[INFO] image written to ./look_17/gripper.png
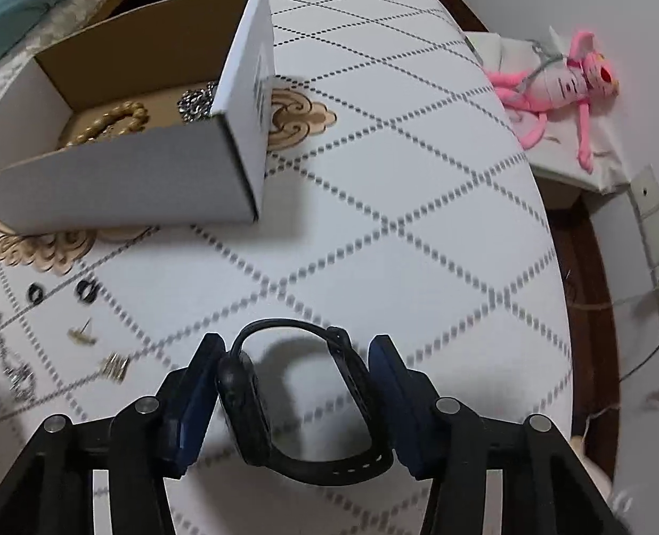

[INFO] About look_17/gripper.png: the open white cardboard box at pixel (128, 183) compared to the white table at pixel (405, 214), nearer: open white cardboard box
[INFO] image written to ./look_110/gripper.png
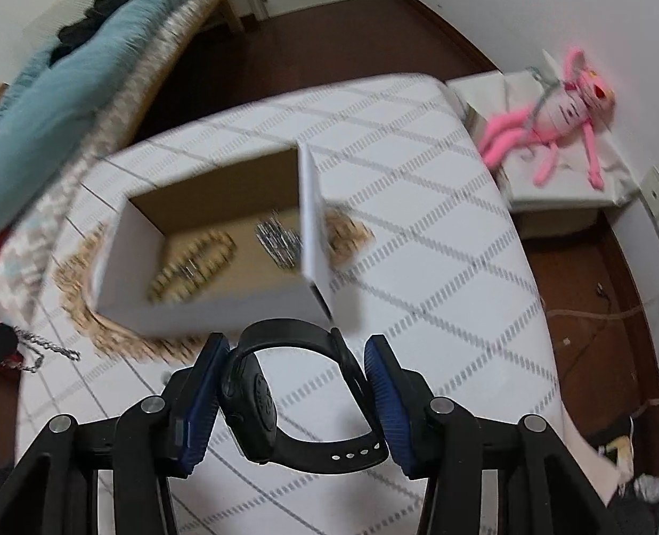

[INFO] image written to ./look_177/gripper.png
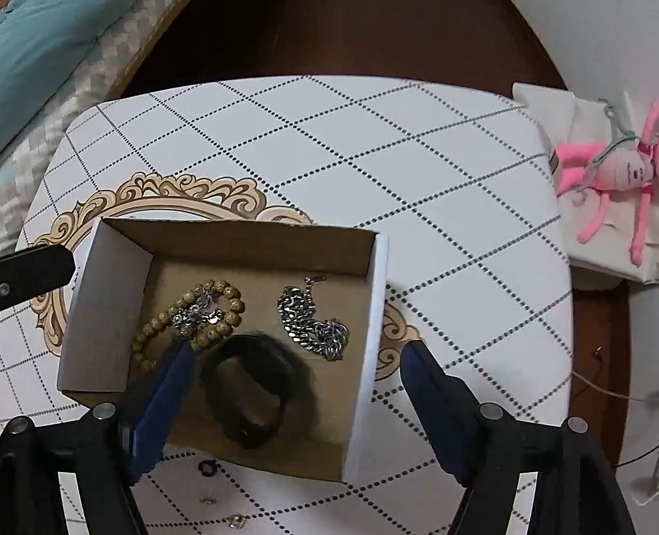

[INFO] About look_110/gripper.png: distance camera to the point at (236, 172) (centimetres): 25.6
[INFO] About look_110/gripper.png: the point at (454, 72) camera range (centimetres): 106.0
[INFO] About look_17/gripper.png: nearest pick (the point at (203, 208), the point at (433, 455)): point at (433, 455)
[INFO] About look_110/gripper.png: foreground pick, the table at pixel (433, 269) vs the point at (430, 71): table at pixel (433, 269)
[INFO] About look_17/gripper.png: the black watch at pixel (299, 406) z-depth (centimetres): 12.7
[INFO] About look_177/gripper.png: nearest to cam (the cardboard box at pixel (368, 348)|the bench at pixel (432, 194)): cardboard box
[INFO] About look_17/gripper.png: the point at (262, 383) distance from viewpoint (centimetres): 12.9
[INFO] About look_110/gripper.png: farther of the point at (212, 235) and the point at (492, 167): point at (492, 167)
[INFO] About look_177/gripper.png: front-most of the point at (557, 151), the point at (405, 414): point at (405, 414)
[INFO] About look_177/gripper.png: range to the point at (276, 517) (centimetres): 17.5
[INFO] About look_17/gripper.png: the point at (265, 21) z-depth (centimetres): 13.4
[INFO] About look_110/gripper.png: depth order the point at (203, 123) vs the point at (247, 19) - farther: point at (247, 19)
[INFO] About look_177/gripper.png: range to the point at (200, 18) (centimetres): 106.3
